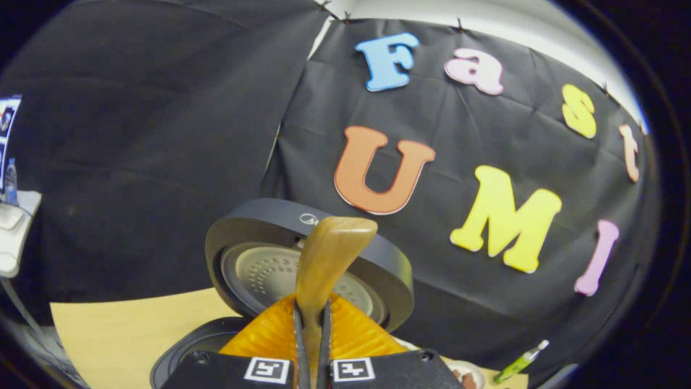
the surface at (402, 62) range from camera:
28.6 in.
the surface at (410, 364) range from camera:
2.3 in.
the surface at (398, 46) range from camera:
28.7 in.
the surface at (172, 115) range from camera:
28.0 in.
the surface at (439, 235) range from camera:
27.2 in.
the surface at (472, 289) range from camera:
24.0 in.
